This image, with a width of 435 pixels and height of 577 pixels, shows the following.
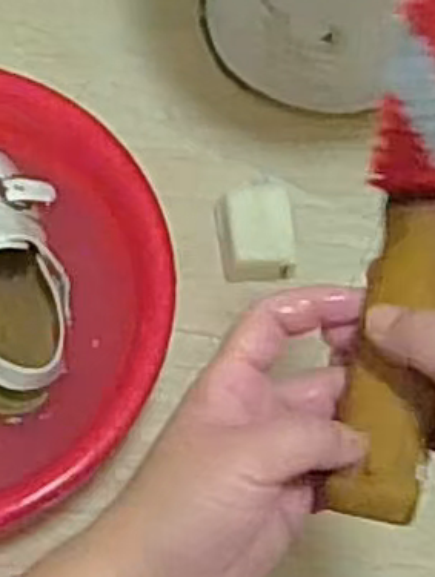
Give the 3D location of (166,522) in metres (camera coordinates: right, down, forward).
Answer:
(-0.019, 0.087, 0.374)

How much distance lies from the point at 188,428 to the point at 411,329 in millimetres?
89

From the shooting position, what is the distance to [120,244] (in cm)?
76.3

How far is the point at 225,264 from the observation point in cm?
87.0

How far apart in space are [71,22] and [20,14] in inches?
1.97

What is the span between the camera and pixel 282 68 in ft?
2.88

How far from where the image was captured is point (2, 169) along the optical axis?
0.80 m

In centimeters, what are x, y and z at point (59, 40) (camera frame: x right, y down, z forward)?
(-14.6, -22.8, 93.1)

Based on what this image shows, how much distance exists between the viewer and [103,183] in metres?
0.77

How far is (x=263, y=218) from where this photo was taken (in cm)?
85.0

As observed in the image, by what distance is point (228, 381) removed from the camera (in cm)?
40.6

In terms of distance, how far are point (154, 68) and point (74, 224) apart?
0.24 m

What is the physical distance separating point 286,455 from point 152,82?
2.065 feet

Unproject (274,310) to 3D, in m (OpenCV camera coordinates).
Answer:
(0.023, 0.009, 0.425)

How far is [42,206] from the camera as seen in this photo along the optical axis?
0.79 meters

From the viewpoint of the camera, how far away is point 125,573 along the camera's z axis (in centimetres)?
37.0
